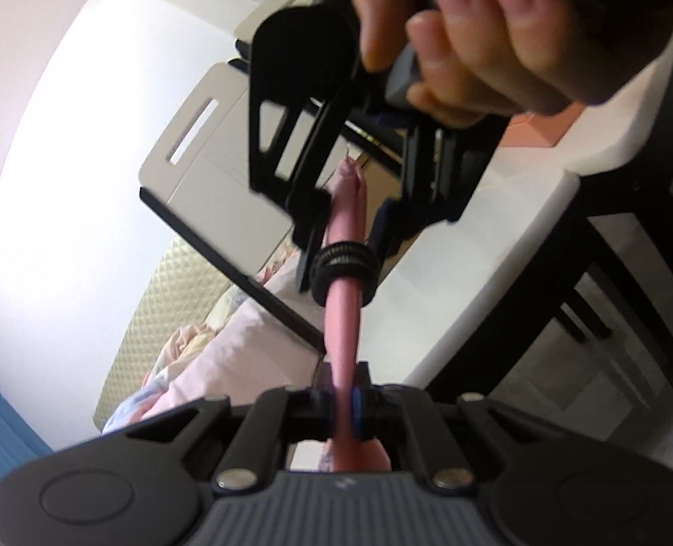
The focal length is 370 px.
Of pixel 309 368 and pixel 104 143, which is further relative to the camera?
pixel 104 143

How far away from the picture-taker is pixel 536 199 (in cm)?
25.0

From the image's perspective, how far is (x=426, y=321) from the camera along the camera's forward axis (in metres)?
0.296

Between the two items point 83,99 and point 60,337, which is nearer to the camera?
point 83,99

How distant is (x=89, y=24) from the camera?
1.449 metres

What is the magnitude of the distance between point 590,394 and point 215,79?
0.972 metres

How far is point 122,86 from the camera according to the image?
1.538 meters

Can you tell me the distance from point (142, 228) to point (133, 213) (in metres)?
0.103

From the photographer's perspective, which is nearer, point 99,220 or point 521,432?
point 521,432

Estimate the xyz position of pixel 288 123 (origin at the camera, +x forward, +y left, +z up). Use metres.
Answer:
(0.147, 0.021, 0.064)

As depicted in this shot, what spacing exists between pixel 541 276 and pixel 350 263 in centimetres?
18.2

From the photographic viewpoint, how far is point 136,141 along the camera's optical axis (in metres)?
1.585

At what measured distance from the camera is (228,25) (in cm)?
141.2

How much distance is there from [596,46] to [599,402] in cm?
73.6

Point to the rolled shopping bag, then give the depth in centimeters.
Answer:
[346, 333], 12.9 centimeters

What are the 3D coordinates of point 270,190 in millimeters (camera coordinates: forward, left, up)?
(162, 30, 37)

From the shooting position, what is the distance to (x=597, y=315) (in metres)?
0.565

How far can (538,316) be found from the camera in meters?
0.252

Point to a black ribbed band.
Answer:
(346, 261)
